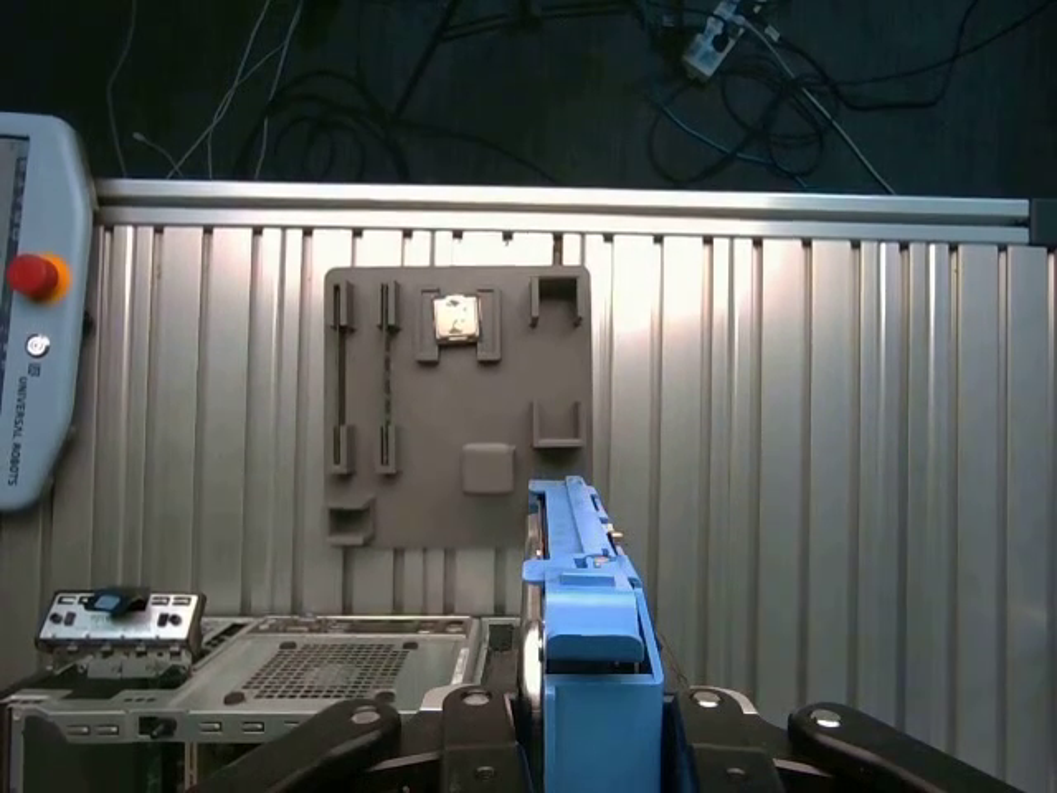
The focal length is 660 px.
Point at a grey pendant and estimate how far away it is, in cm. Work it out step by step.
Position in the image: (33, 314)
Opposite edges: (47, 116), (47, 488)
Size in pixels = 488 − 116 = 372 px
True size ≈ 27.9 cm
Depth = focal length × true size / size in pixels = 660 × 27.9 / 372 = 49.5 cm
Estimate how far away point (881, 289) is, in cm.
52.1
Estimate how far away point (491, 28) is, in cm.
135.5
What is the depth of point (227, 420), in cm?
51.3
